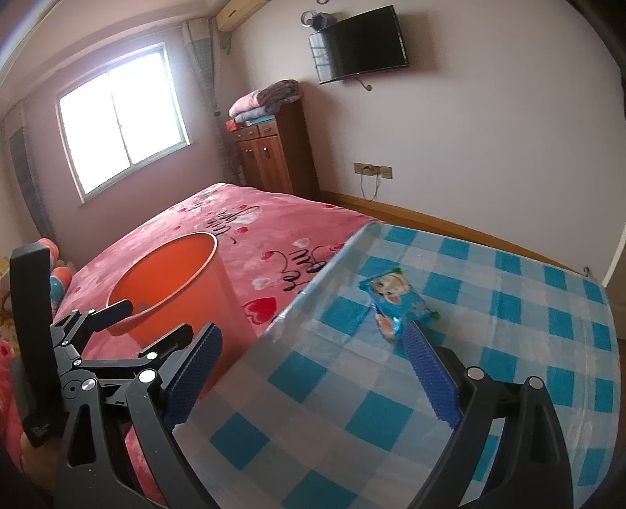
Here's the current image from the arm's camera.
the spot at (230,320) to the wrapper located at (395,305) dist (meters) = 0.231
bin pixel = (168,282)
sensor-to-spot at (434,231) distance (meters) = 1.496
